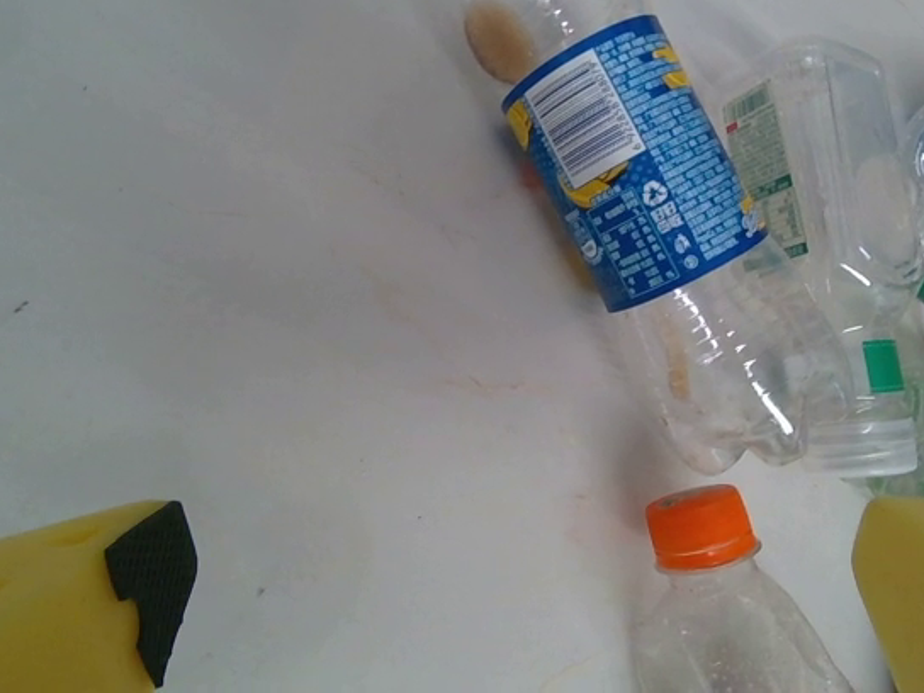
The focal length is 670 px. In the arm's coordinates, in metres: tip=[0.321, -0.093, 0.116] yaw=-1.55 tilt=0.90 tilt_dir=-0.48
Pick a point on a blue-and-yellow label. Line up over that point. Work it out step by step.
Blue-and-yellow label: pixel (608, 119)
Going straight down, the gripper lands at: (324, 516)
Offset right in the image ~ 0.058 m
Offset up in the image ~ 0.108 m
Image right, in the arm's axes = (cos(yaw), sin(yaw)) = (cos(-1.55), sin(-1.55)) = (0.021, -1.000)
Image up, in the arm's axes = (-sin(yaw), cos(yaw)) = (1.000, 0.021)
Move = offset right * image right + offset up * image up = 0.058 * (0.021, -1.000) + 0.108 * (1.000, 0.021) = (0.109, -0.056) m
Target = tip + move = (0.321, -0.093) + (0.109, -0.056) = (0.430, -0.149) m
Distance to move = sqrt(0.109**2 + (-0.056)**2) = 0.123 m
Lined up before moving (within 0.02 m)? 0.123 >= 0.02, so no
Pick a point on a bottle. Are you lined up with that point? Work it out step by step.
Bottle: pixel (719, 326)
Going straight down, the gripper lands at: (324, 516)
Offset right in the image ~ 0.097 m
Offset up in the image ~ 0.052 m
Image right, in the arm's axes = (cos(yaw), sin(yaw)) = (cos(-1.55), sin(-1.55)) = (0.021, -1.000)
Image up, in the arm's axes = (-sin(yaw), cos(yaw)) = (1.000, 0.021)
Move = offset right * image right + offset up * image up = 0.097 * (0.021, -1.000) + 0.052 * (1.000, 0.021) = (0.054, -0.096) m
Target = tip + move = (0.321, -0.093) + (0.054, -0.096) = (0.375, -0.189) m
Distance to move = sqrt(0.054**2 + (-0.096)**2) = 0.110 m
Lined up (within 0.02 m)? 0.110 >= 0.02, so no
